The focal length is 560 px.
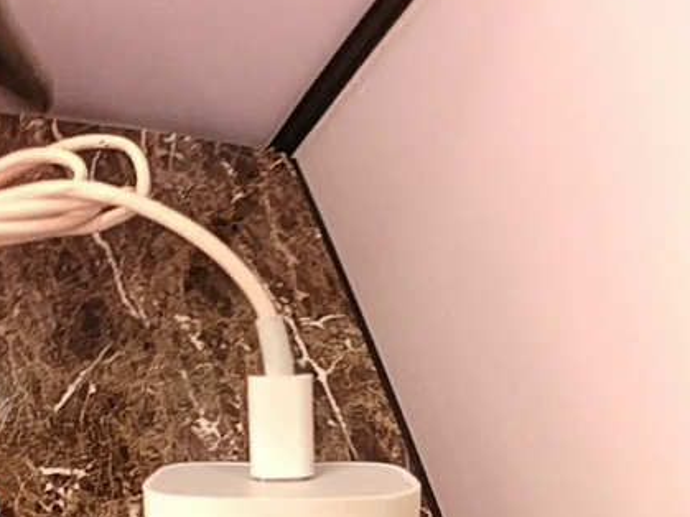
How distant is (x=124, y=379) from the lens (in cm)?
47.1

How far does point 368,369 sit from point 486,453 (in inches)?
6.79

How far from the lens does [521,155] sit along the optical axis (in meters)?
0.586

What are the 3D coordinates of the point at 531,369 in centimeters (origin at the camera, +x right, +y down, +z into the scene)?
(19.5, 11.2, 56.0)

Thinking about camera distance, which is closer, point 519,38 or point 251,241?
point 519,38

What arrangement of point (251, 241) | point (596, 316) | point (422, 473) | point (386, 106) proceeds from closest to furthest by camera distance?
1. point (596, 316)
2. point (422, 473)
3. point (251, 241)
4. point (386, 106)

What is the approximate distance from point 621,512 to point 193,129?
72.7 cm

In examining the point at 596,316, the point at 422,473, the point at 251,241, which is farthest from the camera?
the point at 251,241

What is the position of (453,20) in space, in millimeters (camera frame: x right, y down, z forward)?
(140, -296, 657)

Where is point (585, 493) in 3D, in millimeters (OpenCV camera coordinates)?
(245, 227, 497)

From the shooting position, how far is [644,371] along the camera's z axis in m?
0.471

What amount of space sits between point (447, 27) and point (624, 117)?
265 millimetres

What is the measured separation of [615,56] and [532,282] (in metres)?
0.248

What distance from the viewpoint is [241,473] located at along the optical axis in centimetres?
8.5

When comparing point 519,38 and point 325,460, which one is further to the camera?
point 519,38

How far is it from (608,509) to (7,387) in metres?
0.562

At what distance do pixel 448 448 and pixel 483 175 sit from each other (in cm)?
31.3

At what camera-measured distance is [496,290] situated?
0.599 meters

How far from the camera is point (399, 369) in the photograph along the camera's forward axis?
691 millimetres

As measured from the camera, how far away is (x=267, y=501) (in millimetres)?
70

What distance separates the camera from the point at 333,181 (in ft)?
2.638

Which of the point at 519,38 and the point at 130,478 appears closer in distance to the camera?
the point at 130,478

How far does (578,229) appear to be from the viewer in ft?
1.749
